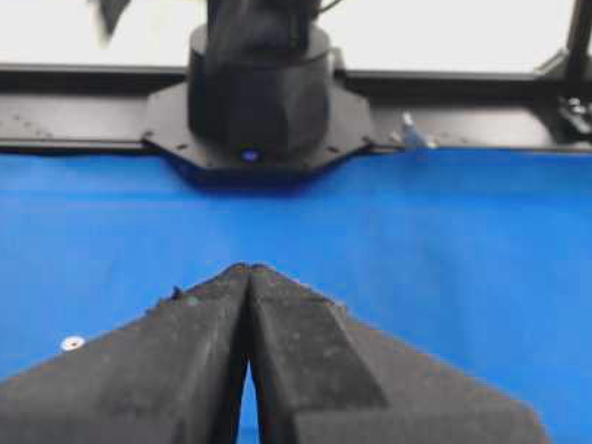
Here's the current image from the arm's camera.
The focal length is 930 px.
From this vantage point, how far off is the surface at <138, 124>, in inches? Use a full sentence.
Seen from the camera, the surface at <138, 124> lies at a depth of 32.3 in.

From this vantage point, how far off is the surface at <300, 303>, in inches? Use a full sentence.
Seen from the camera, the surface at <300, 303> lies at a depth of 4.0 in.

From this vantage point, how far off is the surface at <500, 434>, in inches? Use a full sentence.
Seen from the camera, the surface at <500, 434> lies at a depth of 2.5 in.

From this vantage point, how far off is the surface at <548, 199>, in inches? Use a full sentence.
Seen from the camera, the surface at <548, 199> lies at a depth of 29.6 in.

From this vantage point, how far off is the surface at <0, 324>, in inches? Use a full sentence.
Seen from the camera, the surface at <0, 324> lies at a depth of 22.5 in.

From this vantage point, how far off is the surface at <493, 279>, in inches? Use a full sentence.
Seen from the camera, the surface at <493, 279> lies at a depth of 25.6 in.

